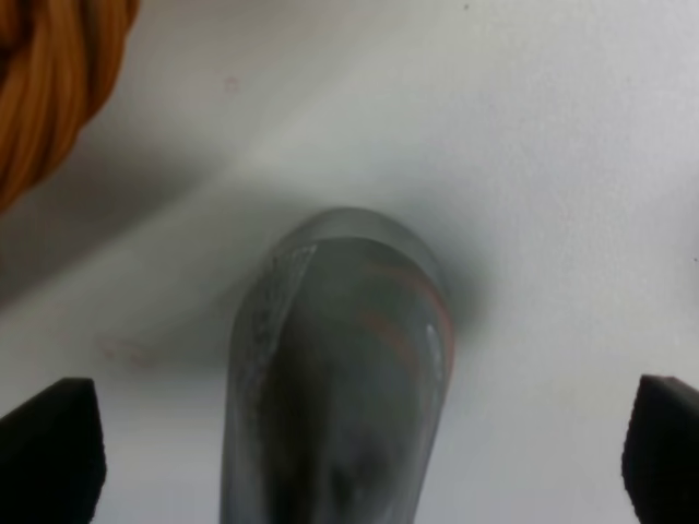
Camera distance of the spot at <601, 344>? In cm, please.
16.9
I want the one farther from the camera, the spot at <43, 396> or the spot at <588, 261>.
spot at <588, 261>
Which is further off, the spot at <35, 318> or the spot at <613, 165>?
spot at <35, 318>
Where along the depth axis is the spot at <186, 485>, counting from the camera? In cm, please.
19.5
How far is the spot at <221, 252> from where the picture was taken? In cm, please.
17.0
